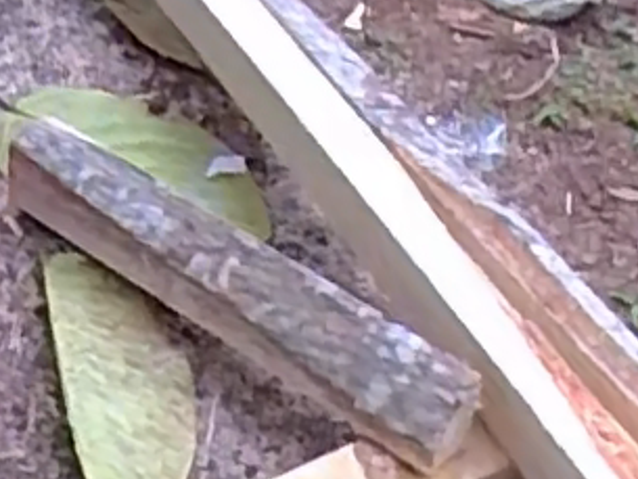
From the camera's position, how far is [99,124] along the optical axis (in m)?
0.921

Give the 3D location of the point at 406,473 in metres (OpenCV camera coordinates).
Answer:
(0.048, 0.127, 0.678)

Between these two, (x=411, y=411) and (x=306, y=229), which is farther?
(x=306, y=229)

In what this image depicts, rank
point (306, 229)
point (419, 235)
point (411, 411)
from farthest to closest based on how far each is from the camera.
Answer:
point (306, 229) → point (419, 235) → point (411, 411)

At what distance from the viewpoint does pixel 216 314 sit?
754 mm

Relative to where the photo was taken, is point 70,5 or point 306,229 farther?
point 70,5

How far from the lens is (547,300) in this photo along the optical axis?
742 millimetres

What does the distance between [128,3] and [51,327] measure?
1.058 ft

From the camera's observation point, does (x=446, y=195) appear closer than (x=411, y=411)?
No

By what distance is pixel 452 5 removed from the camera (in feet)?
3.410

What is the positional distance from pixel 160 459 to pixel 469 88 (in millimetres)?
394

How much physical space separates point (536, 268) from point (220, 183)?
0.241 meters

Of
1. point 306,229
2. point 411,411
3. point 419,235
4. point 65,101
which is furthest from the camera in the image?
point 65,101

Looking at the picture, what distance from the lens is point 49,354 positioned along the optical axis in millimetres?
782

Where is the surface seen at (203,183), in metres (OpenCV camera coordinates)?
(-0.079, -0.039, 0.864)

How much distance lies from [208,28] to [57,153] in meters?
0.166

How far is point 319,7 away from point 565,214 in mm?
288

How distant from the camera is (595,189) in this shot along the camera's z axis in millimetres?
896

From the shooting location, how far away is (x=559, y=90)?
37.47 inches

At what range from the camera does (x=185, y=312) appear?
2.548 feet

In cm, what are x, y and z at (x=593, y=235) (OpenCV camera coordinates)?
(19.0, -0.3, 86.4)

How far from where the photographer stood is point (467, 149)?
0.895 m

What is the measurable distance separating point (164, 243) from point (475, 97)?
295 mm
